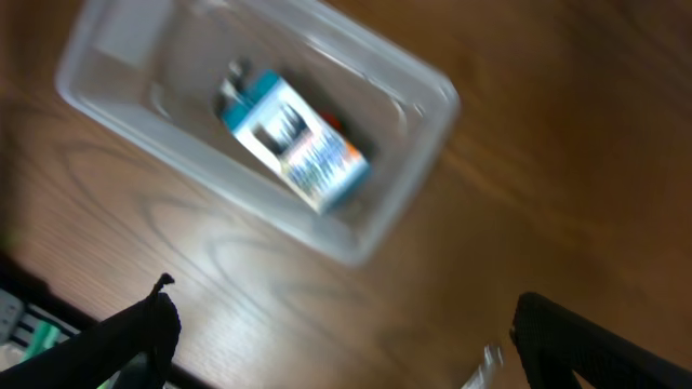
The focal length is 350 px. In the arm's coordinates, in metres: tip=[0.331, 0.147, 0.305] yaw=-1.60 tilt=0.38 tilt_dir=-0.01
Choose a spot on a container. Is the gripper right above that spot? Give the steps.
Container: pixel (152, 48)
Spot straight below the gripper: (346, 208)
Error right in the image: about -0.224 m
Error up in the image: about 0.186 m
Image right, in the arm's axes = (cos(yaw), sin(yaw)) = (cos(-1.60), sin(-1.60)) = (-0.029, -1.000)
Image up, in the arm's axes = (-sin(yaw), cos(yaw)) = (1.000, -0.029)
Move = error right * image right + error up * image up = -0.224 * (-0.029, -1.000) + 0.186 * (1.000, -0.029) = (0.192, 0.219) m
Goal = tip + move = (0.331, 0.147) + (0.192, 0.219) = (0.523, 0.366) m
Distance to move = sqrt(0.192^2 + 0.219^2) = 0.291 m
Lined up (within 0.02 m)? 0.291 >= 0.02, so no
